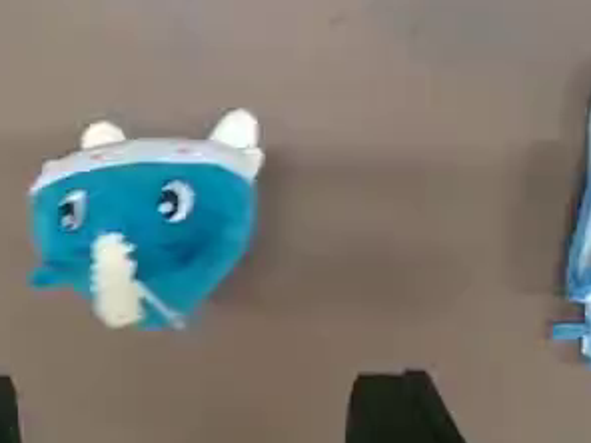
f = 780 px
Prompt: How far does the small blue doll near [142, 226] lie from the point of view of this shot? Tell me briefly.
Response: About 17.1 in.

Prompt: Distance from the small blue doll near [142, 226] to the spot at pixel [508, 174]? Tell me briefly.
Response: My estimate is 12.7 in.

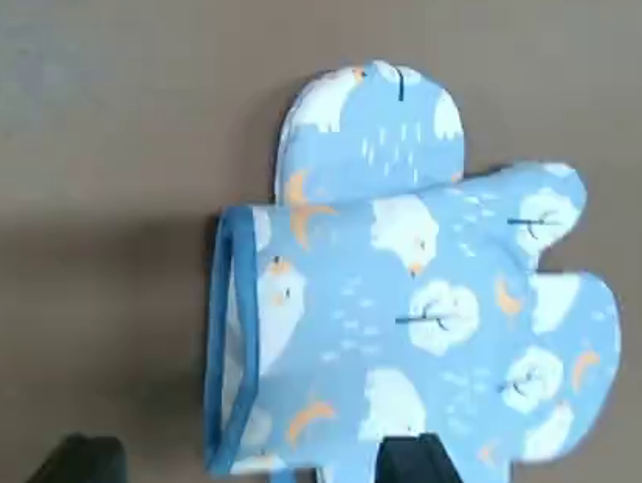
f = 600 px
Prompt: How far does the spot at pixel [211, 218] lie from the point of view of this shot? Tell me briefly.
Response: About 11.2 in.

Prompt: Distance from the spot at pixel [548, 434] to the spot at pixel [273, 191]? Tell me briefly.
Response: My estimate is 8.8 in.

